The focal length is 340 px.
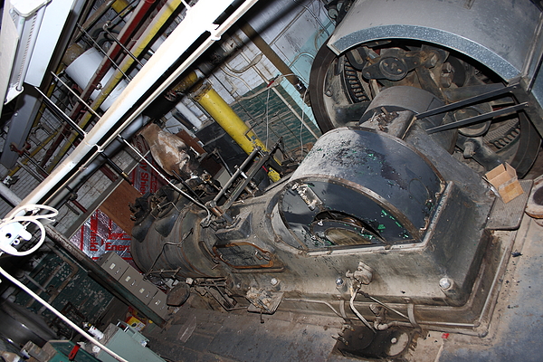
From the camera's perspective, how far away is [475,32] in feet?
6.35

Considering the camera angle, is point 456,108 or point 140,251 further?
point 140,251

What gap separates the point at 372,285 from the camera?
2.23m

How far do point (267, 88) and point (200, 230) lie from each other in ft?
8.93

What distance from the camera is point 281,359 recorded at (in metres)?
2.63

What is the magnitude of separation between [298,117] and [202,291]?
311 centimetres

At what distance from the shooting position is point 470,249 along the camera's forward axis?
6.44 feet

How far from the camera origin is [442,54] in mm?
2375

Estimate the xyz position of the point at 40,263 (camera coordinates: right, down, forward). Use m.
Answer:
(-4.09, 1.46, 5.94)

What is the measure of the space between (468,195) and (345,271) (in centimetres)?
92

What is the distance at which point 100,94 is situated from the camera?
4.30 meters

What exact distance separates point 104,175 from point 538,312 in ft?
26.8

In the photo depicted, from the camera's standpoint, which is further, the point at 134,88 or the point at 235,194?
the point at 235,194

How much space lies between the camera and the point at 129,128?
515cm

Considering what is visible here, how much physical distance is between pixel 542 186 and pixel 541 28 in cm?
92

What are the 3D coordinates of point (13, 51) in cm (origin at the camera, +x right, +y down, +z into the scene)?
(-130, -65, 169)

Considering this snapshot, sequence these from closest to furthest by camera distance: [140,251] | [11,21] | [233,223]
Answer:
[11,21] < [233,223] < [140,251]

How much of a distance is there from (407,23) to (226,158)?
15.3ft

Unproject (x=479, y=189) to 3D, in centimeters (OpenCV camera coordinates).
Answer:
(133, 5, 215)

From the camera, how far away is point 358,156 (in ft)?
6.76

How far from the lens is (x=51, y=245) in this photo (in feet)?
17.5

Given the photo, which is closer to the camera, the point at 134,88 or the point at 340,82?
the point at 134,88

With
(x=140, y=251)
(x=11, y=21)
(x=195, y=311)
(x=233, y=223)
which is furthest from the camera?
(x=140, y=251)
